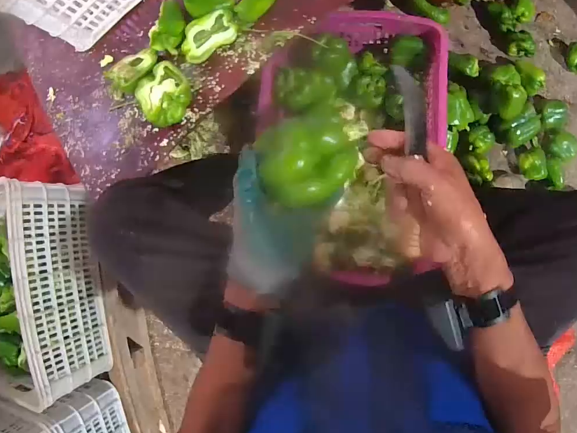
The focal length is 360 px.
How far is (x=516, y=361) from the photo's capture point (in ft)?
0.972

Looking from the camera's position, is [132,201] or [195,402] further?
[132,201]

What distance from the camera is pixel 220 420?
1.130 ft

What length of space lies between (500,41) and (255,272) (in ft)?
3.126

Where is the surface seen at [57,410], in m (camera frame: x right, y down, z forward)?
(-0.560, 0.438, 0.625)

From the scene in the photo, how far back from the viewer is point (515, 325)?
30.4cm

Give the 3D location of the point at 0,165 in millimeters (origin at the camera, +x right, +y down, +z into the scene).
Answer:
(-977, -202, 916)

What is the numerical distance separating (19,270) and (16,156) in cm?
62.3

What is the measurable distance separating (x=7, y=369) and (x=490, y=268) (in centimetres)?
108.6

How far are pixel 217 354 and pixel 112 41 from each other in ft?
2.149

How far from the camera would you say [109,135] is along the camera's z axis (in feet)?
2.021

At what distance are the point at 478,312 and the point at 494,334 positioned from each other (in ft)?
0.108

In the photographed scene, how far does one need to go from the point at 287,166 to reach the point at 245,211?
0.070 meters

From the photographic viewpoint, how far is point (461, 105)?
0.708 meters

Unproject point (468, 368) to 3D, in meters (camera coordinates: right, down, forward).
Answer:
(0.193, 0.159, 0.322)

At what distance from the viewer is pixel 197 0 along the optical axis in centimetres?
53.2

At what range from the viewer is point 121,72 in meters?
0.548

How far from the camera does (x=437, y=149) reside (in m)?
0.349

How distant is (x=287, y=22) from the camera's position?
55.8cm
